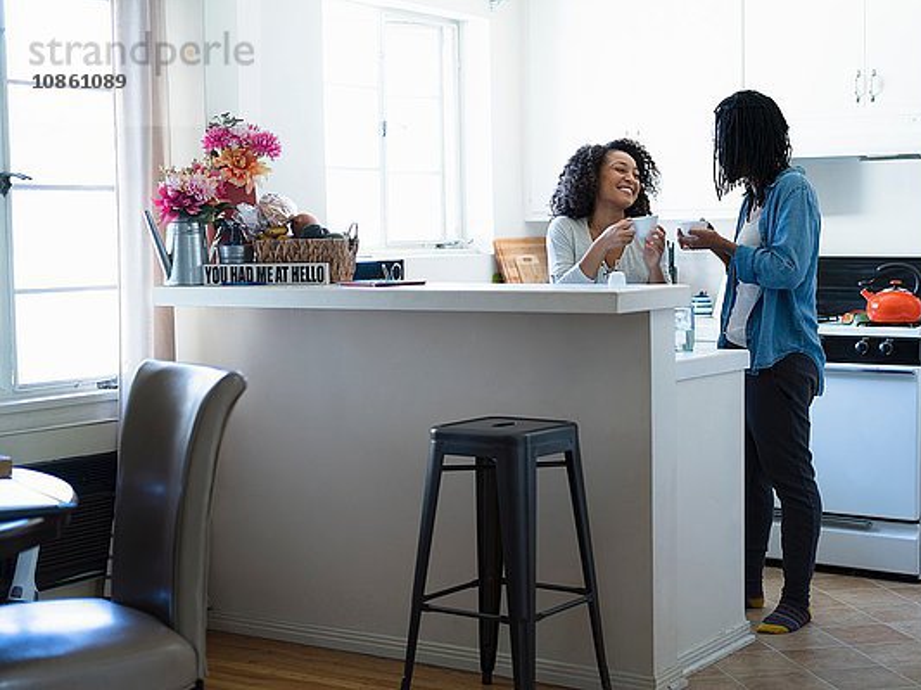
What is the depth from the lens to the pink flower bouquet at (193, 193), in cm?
436.7
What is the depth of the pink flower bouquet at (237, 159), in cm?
443.0
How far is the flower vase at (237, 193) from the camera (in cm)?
455.1
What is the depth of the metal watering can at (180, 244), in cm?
448.4
